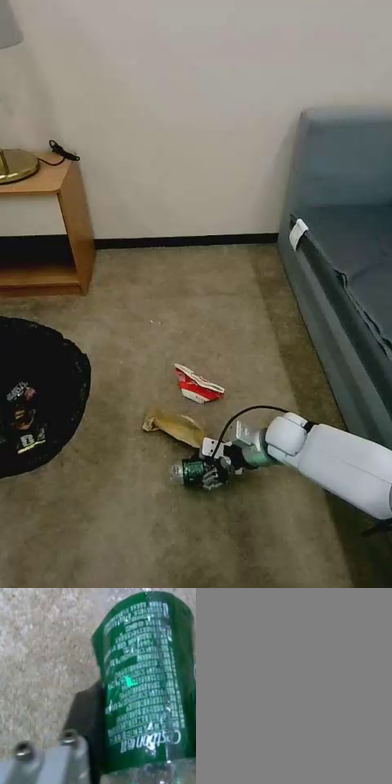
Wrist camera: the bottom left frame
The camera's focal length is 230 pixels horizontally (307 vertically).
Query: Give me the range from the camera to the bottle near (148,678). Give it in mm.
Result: 92 mm.
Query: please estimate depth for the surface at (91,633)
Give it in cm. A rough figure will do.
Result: 16 cm.
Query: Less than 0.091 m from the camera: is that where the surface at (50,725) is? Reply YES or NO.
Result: NO.
